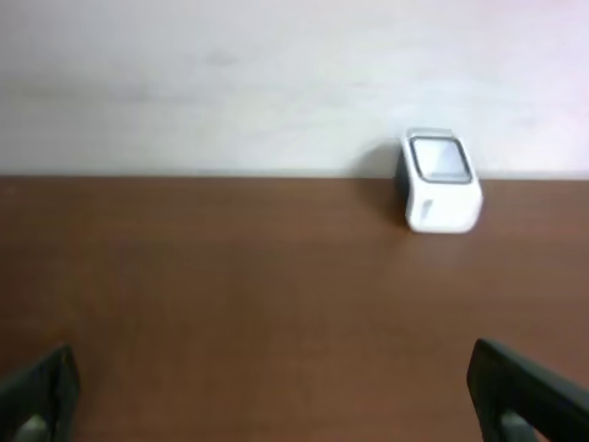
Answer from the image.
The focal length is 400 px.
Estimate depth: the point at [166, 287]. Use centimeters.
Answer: 42.9cm
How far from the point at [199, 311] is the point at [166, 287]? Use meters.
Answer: 0.050m
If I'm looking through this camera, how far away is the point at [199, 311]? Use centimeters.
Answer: 40.9cm
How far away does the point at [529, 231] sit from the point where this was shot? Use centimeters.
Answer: 55.9cm
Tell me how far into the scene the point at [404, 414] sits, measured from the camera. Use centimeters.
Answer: 34.3cm
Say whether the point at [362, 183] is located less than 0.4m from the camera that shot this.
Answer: Nope
